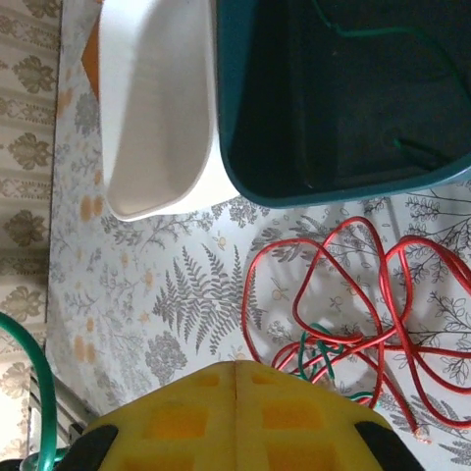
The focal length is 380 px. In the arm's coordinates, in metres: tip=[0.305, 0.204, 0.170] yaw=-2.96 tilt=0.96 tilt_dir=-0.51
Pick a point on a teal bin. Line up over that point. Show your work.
Teal bin: at (343, 107)
Where the gripper would land: (456, 322)
Gap right in the image ≈ -0.054 m
Gap up in the image ≈ 0.134 m
Image right, in the arm's axes = (cos(yaw), sin(yaw)) = (cos(-2.96), sin(-2.96)) = (-0.984, -0.181)
Image up, in the arm's axes = (-sin(yaw), cos(yaw)) = (0.181, -0.984)
Move = gap right × image right + gap up × image up = -0.054 × (-0.984, -0.181) + 0.134 × (0.181, -0.984) = (0.077, -0.122) m
Goal = tip + move = (0.305, 0.204) + (0.077, -0.122) = (0.382, 0.082) m
Length of the move = √(0.077² + (-0.122)²) = 0.144 m
Lined up to begin with (within 0.02 m)? 0.144 ≥ 0.02, so no
